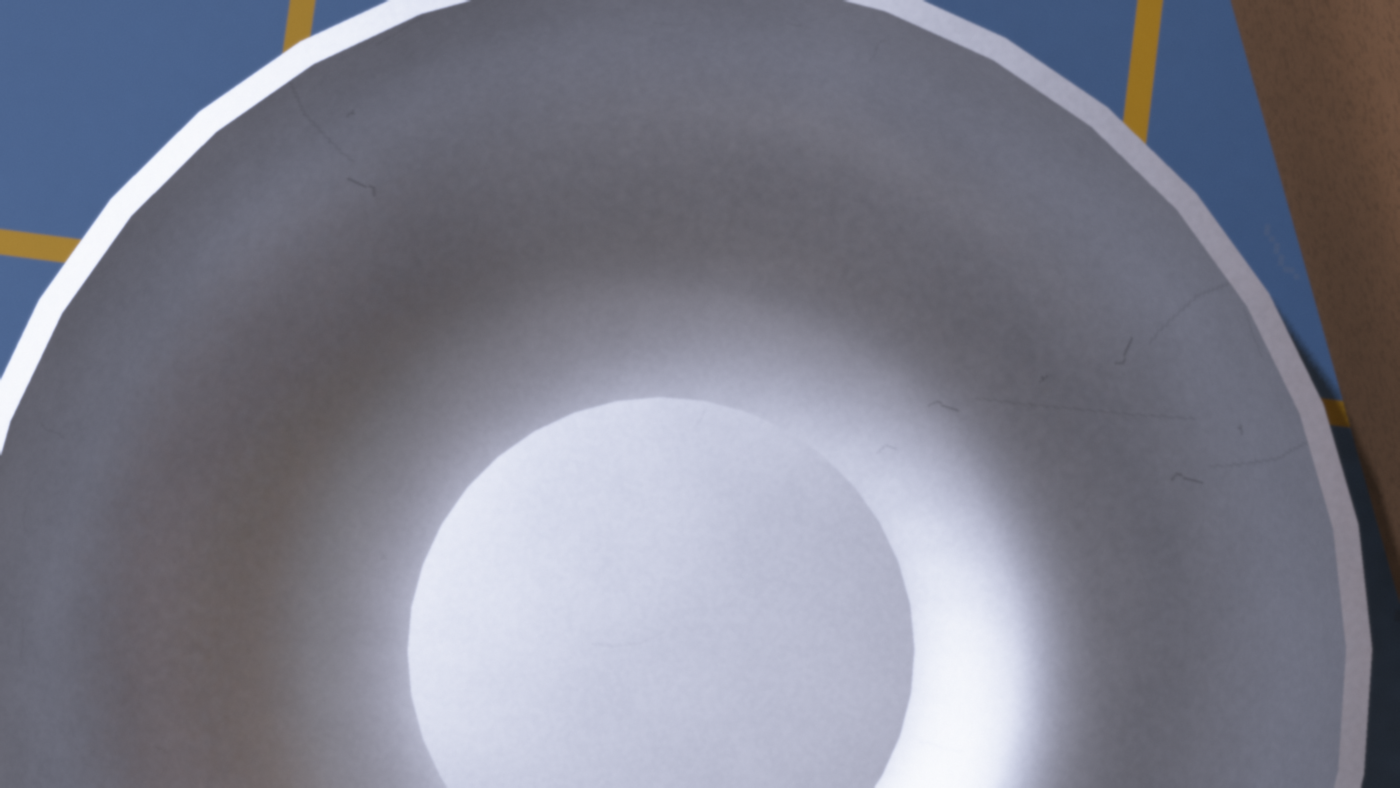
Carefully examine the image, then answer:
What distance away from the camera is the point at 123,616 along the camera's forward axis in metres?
0.382

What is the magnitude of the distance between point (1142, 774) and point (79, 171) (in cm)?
16.1

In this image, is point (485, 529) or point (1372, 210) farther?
point (485, 529)

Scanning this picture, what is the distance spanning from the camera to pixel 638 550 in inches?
15.75

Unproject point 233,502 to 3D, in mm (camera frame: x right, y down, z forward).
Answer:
(-60, 14, 392)

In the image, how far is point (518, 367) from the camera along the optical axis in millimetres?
401

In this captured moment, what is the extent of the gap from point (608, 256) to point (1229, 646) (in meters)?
0.094

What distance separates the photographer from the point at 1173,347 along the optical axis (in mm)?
376

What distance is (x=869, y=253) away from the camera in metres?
0.394

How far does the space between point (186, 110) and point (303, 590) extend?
67 millimetres

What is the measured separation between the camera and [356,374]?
39.6 cm

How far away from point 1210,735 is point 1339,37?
0.287 ft

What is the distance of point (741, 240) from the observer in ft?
1.302

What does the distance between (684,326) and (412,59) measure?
0.056 m

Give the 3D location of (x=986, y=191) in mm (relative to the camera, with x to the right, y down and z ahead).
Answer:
(36, -25, 382)

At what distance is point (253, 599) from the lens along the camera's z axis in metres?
0.394

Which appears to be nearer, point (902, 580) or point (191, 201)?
point (191, 201)

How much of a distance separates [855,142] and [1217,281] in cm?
5.2

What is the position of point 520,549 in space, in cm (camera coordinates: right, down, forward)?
(-2.4, 2.0, 40.0)

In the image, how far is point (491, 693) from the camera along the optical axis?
0.399 m
